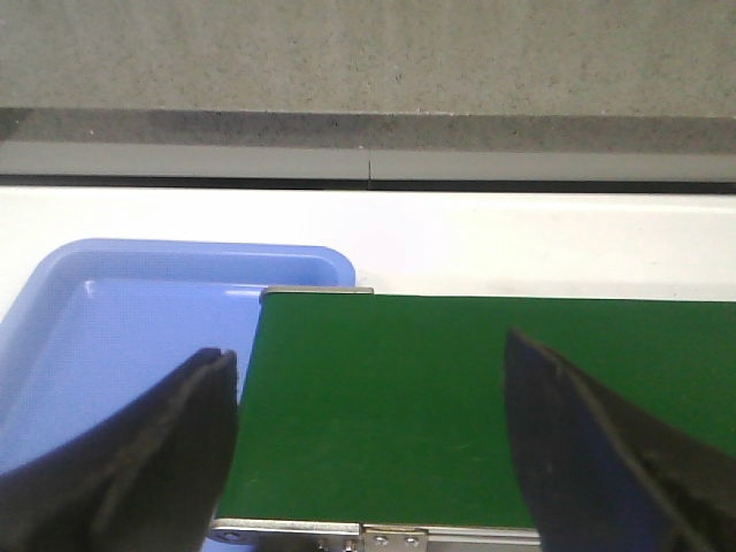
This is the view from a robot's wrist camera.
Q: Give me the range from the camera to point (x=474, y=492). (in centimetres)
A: I'd estimate 30.0 centimetres.
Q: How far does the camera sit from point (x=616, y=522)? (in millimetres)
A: 75 millimetres from the camera.
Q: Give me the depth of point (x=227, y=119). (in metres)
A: 0.506 metres.
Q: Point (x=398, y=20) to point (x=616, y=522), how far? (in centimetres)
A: Estimated: 60.6 centimetres.
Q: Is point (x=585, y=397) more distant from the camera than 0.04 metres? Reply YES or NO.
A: YES
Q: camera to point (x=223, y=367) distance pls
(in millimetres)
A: Maybe 105 millimetres.
